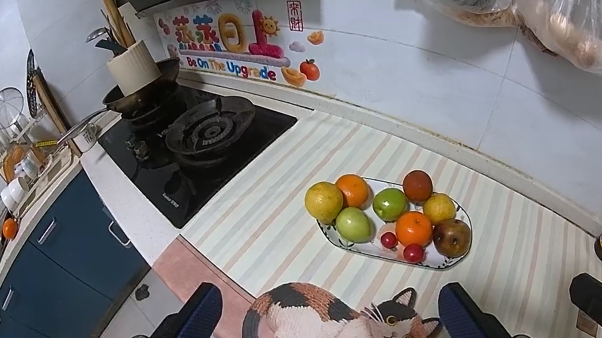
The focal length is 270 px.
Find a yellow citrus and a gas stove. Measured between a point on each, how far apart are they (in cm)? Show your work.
Yellow citrus: pixel (323, 200), depth ~ 42.3 cm
Gas stove: pixel (193, 144), depth ~ 62.2 cm
Difference across the image ~ 36.8 cm
Depth difference = 62.2 - 42.3 = 19.9 cm
Total distance = sqrt(difference across the image**2 + depth difference**2) = sqrt(36.8**2 + 19.9**2) = 41.8 cm
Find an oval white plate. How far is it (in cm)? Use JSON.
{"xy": [453, 261], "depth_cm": 40.4}
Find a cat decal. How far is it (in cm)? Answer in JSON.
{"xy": [339, 325], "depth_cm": 38.1}
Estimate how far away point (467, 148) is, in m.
0.54
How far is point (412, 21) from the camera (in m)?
0.41
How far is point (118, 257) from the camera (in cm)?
102.9
